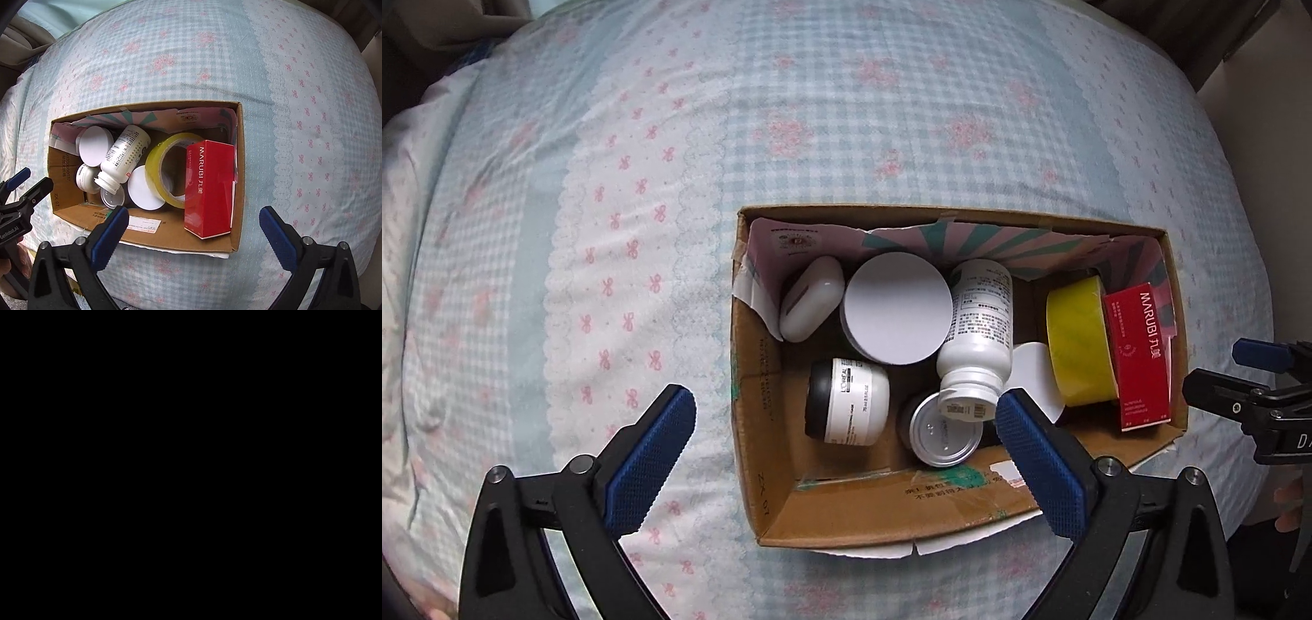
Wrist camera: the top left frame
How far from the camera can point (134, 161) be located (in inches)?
8.66

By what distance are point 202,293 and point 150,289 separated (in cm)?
12.3

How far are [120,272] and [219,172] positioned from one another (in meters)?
0.341

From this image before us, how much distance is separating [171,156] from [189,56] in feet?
0.656

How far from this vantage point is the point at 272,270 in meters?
0.212

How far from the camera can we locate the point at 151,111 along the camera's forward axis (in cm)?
17.0

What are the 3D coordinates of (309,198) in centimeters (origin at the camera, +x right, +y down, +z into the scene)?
(22.4, 7.9, 21.8)

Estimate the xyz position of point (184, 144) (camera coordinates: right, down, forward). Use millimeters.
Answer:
(-10, -15, 222)

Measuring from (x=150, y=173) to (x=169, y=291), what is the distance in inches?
11.27

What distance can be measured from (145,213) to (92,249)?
17.7 centimetres

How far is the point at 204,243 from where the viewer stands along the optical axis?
6.21 inches

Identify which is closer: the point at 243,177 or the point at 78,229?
the point at 243,177

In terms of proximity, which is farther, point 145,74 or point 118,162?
point 145,74

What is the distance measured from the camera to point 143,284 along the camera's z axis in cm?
24.6

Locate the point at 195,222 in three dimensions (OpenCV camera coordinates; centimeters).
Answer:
(0.5, 7.4, 15.7)

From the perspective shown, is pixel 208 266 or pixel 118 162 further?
pixel 208 266

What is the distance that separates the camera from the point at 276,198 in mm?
230

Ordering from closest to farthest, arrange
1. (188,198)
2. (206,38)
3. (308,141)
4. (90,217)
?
(188,198) → (90,217) → (308,141) → (206,38)

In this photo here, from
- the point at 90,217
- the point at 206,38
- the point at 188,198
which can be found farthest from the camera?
the point at 206,38

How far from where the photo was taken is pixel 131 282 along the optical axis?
0.818 feet

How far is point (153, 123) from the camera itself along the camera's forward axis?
0.682 ft

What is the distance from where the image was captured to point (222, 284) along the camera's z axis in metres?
0.224

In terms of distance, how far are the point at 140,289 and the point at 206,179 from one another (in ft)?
1.111
